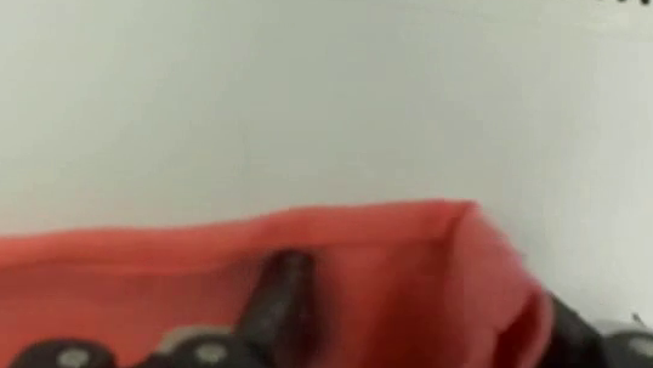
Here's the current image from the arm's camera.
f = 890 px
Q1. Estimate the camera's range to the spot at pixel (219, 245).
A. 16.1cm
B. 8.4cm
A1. A

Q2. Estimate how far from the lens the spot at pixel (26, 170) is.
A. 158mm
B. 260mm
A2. A

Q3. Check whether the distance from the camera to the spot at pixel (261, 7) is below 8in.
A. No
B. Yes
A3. B

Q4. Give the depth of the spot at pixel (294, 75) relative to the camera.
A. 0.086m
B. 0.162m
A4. B

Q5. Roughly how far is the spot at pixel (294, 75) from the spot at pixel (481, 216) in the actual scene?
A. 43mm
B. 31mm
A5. A

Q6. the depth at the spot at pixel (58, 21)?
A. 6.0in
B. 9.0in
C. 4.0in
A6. A

